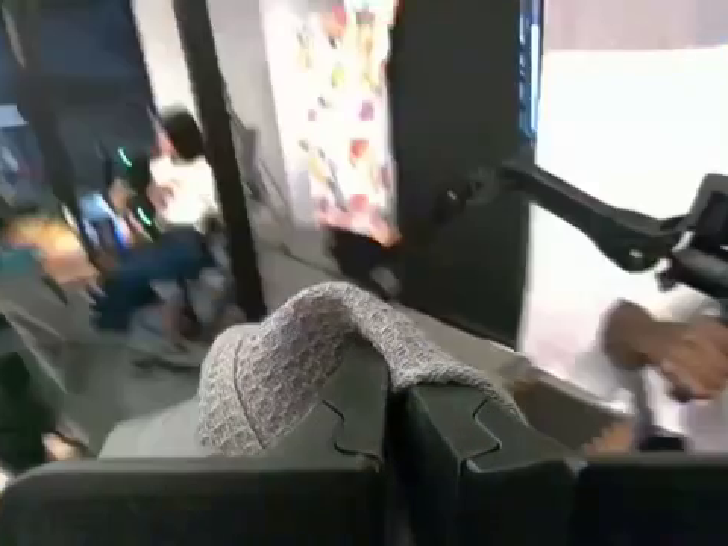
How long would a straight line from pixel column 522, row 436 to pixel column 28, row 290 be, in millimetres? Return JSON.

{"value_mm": 451}

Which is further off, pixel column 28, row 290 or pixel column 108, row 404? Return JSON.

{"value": "pixel column 28, row 290"}

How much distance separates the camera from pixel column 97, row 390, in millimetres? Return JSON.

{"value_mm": 343}

